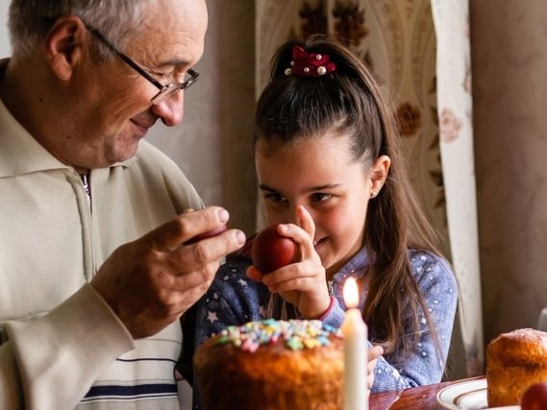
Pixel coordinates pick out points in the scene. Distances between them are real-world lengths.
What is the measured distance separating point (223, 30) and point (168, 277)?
4.89ft

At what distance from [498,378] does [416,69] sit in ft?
3.64

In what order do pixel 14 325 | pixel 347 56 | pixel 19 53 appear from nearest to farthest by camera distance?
pixel 14 325 < pixel 19 53 < pixel 347 56

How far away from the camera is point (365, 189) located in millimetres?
1918

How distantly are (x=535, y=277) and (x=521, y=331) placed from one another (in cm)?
92

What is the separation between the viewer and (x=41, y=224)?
147 cm

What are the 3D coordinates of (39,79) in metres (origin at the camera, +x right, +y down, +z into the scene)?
(-0.38, -0.21, 1.50)

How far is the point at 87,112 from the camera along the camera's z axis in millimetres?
1489

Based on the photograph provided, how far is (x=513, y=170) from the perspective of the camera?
2.31 metres

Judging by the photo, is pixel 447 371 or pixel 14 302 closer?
pixel 14 302

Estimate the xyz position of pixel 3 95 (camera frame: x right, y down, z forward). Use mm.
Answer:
(-459, -186, 1555)

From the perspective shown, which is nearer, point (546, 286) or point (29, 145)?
point (29, 145)

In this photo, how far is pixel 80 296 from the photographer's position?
1.25m

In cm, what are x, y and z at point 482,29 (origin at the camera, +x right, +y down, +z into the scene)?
(53, -44, 235)

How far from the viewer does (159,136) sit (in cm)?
246

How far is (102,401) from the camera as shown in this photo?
1.48 meters

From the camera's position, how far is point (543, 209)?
7.37 feet

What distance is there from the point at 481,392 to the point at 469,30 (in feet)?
4.05

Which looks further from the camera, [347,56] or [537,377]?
[347,56]

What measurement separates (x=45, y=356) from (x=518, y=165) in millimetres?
1437

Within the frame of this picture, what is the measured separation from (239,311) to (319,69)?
54 cm

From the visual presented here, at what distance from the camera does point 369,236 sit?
2.02 m

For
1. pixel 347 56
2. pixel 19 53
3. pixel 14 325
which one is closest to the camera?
pixel 14 325
